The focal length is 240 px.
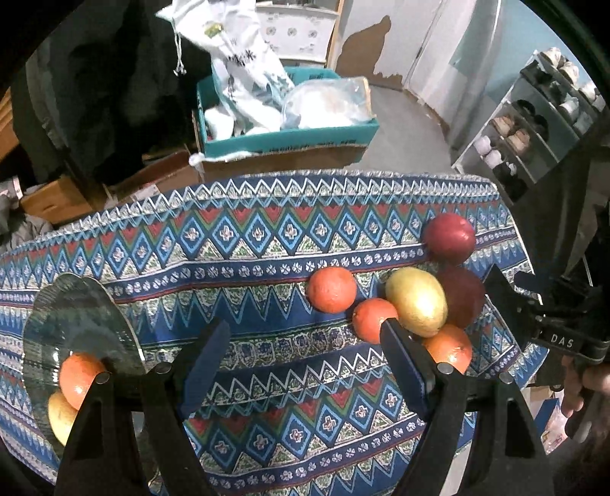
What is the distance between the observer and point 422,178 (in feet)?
1.021

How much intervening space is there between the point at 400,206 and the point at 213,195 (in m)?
0.242

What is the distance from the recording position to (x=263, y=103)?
38.1cm

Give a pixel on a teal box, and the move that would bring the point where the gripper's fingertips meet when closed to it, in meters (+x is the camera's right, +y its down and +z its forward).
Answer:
[290, 139], offset (-0.023, -0.240, 0.242)

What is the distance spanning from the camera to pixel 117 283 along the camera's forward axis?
0.669ft

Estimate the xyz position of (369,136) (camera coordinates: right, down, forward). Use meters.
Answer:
(0.139, -0.256, 0.434)

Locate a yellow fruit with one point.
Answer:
[59,418]

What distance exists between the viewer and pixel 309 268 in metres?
0.251

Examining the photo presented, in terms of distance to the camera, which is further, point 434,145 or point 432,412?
point 434,145

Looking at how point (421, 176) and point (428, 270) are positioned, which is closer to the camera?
point (428, 270)

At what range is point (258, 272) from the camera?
0.232 m

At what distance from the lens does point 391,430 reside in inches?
7.33

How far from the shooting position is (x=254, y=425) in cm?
16.3

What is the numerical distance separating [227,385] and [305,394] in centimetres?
7.2

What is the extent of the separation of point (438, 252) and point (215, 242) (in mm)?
275

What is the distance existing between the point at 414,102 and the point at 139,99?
5.709ft

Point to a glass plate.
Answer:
(76, 305)

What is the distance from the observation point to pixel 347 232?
0.277m

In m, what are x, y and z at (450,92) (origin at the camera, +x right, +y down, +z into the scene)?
(0.989, -1.109, 1.046)

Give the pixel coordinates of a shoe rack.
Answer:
(534, 126)

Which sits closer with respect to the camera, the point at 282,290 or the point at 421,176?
the point at 282,290
